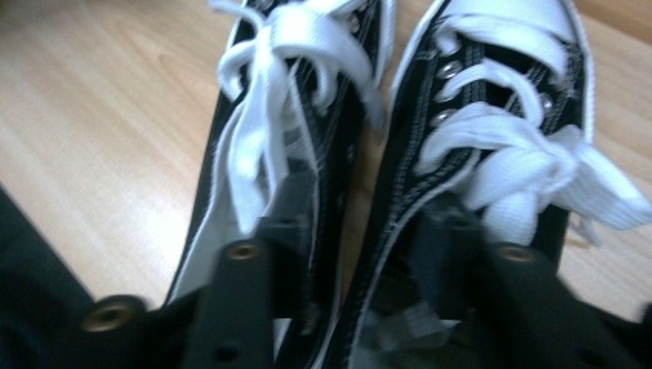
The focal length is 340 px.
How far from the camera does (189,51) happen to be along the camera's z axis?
0.220 metres

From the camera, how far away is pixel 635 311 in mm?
148

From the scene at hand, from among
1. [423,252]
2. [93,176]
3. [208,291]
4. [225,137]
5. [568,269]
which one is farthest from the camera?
[93,176]

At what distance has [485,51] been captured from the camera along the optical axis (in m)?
0.139

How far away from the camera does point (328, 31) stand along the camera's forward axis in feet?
0.356

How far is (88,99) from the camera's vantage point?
8.64 inches

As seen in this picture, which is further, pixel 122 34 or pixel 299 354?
pixel 122 34

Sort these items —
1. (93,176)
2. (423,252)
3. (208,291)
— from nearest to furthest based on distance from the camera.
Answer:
(208,291), (423,252), (93,176)

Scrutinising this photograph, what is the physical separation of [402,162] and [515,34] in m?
0.074

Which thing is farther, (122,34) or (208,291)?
(122,34)

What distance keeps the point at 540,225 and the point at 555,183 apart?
0.026 metres

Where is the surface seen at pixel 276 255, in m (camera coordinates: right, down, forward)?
(-0.011, 0.016, 0.076)

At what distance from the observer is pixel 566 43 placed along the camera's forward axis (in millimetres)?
143

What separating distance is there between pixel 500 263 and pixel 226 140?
0.095 metres

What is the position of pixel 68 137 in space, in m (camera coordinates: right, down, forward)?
(-0.164, -0.030, 0.212)

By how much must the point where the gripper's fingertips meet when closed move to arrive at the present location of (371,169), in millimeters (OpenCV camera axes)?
(16, -14, 67)

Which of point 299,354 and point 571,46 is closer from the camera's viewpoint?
point 299,354

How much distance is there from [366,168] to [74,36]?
232 millimetres

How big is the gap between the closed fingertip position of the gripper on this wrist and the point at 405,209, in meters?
0.024

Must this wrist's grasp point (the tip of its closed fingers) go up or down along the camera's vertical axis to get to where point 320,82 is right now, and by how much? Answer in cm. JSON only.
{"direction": "up", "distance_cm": 4.2}

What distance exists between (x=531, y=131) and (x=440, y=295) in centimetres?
5.4

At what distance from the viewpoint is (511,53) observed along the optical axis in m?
0.137

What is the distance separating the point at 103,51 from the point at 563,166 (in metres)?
0.274

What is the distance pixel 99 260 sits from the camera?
184 millimetres

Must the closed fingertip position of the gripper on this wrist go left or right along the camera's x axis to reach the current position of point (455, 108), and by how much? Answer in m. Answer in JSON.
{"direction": "right", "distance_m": 0.042}

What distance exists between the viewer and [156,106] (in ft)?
0.690

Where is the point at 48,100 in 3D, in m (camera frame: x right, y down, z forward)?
(-0.186, -0.056, 0.223)
